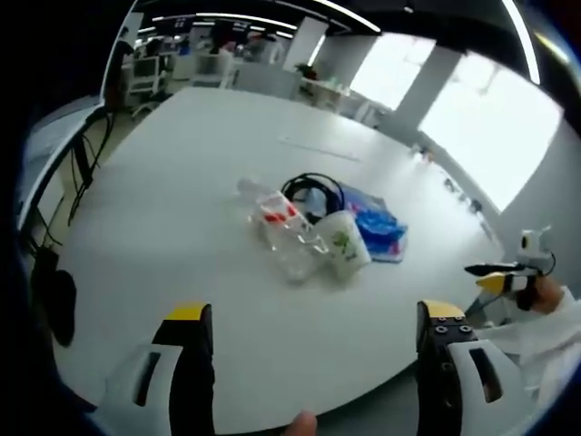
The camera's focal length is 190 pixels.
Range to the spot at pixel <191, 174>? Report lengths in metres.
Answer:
0.302 m
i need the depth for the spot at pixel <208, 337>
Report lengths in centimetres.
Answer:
7.9 cm
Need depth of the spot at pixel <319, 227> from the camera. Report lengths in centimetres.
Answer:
26.6 cm
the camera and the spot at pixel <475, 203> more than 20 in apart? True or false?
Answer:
true
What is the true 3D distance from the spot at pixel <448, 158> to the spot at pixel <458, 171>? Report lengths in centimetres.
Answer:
23.9 cm
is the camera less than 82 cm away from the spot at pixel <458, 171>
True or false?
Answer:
false
